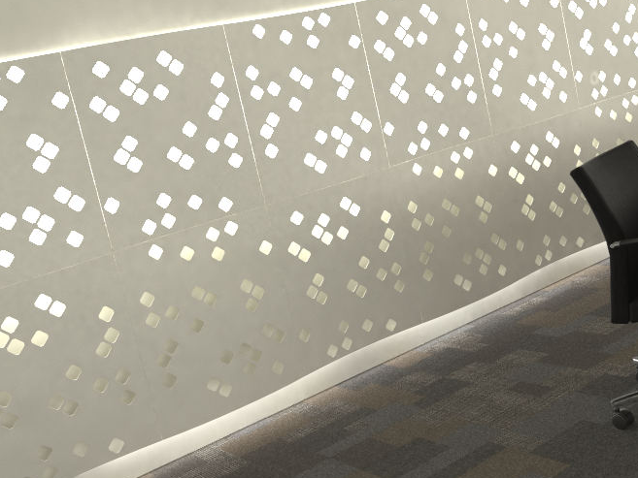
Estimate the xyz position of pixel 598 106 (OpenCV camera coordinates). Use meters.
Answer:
(1.34, -0.64, 4.16)

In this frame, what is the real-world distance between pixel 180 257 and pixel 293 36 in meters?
0.93

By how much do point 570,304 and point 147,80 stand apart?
201 centimetres

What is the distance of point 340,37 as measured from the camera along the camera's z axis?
3269 mm

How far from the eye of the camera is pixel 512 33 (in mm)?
3802

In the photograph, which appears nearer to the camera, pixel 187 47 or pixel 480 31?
pixel 187 47

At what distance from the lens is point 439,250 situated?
11.7ft

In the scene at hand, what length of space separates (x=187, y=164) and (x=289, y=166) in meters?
0.38

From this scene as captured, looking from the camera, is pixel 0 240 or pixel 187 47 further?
pixel 187 47

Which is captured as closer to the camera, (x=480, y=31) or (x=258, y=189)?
(x=258, y=189)

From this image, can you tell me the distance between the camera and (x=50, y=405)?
107 inches

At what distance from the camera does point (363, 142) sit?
10.9ft

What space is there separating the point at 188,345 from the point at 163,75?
0.91 m

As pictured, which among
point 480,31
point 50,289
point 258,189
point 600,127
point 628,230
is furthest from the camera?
point 600,127

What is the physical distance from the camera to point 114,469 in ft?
9.28

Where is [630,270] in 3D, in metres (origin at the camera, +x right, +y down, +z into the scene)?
(0.85, 0.08, 2.37)

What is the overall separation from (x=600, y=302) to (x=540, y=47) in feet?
3.84

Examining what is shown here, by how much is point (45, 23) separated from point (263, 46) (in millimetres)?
776

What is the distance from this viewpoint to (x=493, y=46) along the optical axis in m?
3.73

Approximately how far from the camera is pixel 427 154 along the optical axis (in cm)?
355

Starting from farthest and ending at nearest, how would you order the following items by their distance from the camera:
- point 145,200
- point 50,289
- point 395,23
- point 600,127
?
point 600,127, point 395,23, point 145,200, point 50,289

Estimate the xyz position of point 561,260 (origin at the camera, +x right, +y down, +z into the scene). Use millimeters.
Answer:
(1140, 99, 4085)

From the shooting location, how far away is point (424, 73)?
3.51 metres
